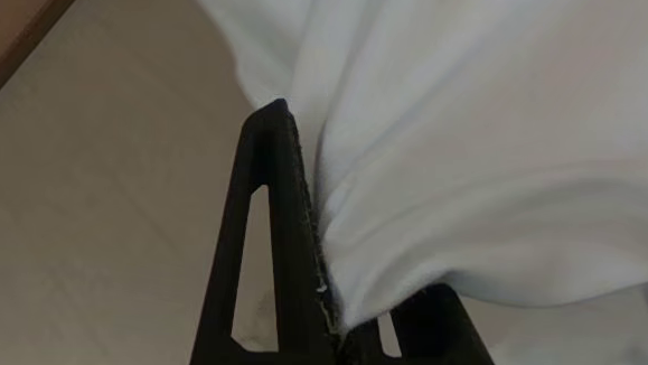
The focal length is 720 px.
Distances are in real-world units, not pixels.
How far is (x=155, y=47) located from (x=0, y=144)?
1.373 feet

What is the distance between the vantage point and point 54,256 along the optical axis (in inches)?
51.09

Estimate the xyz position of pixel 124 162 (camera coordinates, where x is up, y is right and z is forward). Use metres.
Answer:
(0.036, -0.368, 1.295)

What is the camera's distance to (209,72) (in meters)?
1.281

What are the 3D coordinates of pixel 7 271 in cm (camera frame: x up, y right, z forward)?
(-17.2, -61.3, 134.3)

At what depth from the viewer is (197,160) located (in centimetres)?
121.6

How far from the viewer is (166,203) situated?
121.3 cm

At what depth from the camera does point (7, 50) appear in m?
1.475

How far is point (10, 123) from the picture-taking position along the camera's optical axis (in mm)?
1489

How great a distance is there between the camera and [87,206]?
1.299m

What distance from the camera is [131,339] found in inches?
45.25

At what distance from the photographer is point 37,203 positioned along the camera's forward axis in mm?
1364

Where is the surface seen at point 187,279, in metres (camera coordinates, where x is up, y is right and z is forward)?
(-0.154, -0.221, 1.137)
